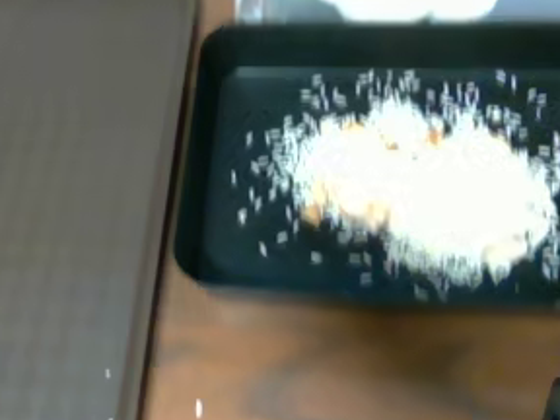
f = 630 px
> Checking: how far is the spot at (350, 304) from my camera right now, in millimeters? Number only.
372
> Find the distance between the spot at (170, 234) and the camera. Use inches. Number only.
15.5
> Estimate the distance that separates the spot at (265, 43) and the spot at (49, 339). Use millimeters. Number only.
236
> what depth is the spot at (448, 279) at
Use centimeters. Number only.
37.6
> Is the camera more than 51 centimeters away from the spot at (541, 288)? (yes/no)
No.
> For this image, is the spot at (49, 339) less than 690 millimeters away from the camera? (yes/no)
Yes.
